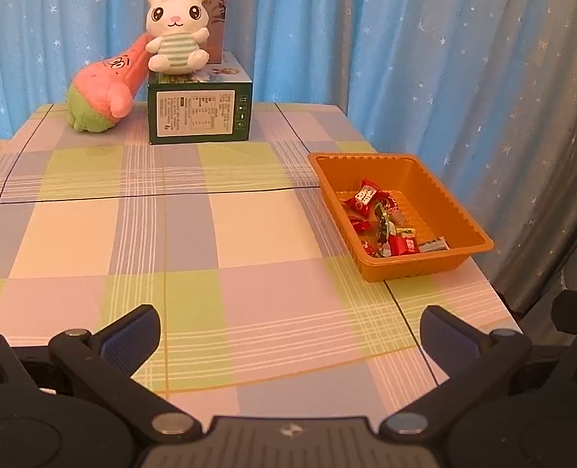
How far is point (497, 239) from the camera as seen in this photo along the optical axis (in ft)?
4.291

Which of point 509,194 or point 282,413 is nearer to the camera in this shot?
point 282,413

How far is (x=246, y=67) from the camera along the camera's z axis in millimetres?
969

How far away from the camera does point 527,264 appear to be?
1437 millimetres

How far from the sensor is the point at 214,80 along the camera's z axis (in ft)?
2.361

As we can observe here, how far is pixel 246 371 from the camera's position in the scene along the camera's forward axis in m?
0.408

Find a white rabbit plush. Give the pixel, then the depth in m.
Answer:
(175, 31), 0.665 m

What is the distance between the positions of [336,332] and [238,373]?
128 mm

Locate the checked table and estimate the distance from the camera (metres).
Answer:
[173, 259], 0.523 metres

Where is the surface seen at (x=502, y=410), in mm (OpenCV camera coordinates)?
(38, 32, 60)

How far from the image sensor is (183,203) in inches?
24.30

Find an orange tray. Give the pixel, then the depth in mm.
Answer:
[454, 216], 594 mm

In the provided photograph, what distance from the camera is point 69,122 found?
77.9 cm

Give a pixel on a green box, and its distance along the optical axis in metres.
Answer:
[199, 114], 0.741 metres

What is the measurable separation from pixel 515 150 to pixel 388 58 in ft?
1.721

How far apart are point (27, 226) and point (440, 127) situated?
110.2cm

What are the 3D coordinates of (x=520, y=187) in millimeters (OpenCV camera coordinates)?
(778, -145, 1178)

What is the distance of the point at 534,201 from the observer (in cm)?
114.9

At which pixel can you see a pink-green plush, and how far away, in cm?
(106,95), 70.8 cm

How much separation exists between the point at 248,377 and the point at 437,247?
33.5 centimetres

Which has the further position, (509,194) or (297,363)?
(509,194)

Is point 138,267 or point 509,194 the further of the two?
point 509,194
